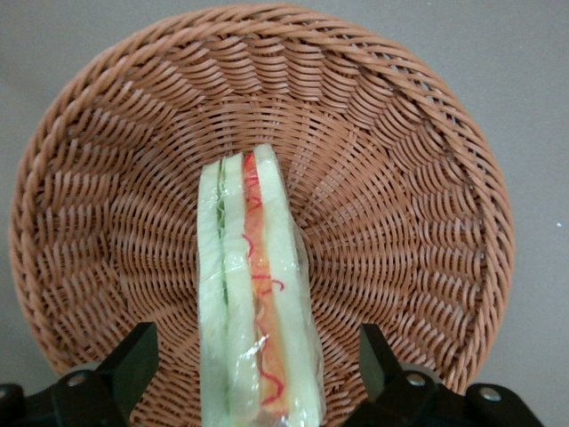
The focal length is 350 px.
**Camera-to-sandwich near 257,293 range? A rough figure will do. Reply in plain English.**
About 0.16 metres from the camera.

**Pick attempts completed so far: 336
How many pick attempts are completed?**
So far, 336 pick attempts have been completed.

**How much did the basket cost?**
I can't tell the basket's price from a photo.

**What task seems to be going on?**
Picking or placing wrapped food

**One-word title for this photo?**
Lunch

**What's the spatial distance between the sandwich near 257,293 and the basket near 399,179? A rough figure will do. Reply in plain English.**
The distance is about 0.13 metres.

